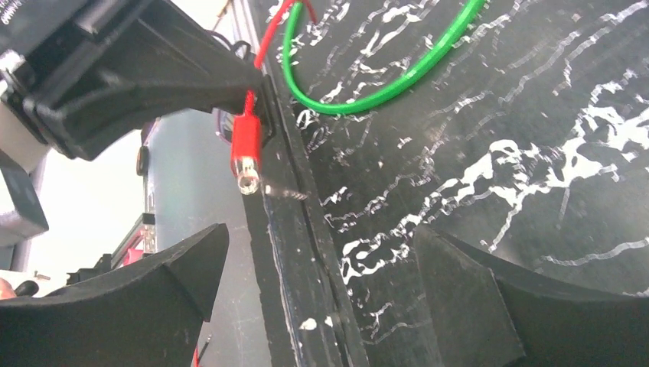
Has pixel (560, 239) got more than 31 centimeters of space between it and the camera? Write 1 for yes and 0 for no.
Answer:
0
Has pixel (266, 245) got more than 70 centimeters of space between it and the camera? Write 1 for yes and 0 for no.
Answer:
0
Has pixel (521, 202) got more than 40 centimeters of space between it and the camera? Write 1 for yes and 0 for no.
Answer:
0
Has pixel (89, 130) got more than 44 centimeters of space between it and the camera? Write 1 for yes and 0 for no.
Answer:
0
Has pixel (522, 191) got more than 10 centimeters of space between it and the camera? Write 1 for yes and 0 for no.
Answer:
1
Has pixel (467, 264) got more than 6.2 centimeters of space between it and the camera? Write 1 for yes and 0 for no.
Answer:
1
